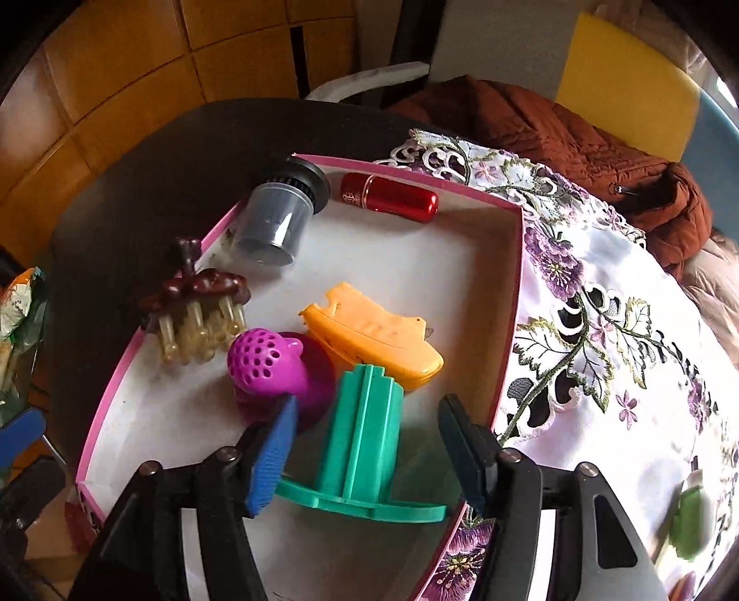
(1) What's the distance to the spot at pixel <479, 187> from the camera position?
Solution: That's 21.1 cm.
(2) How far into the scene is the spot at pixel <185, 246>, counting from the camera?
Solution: It's 12.7 cm away.
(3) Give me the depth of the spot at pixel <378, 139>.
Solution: Roughly 26.5 cm.
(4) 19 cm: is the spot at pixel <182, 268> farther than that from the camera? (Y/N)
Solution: N
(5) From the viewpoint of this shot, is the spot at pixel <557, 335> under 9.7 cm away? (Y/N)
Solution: N
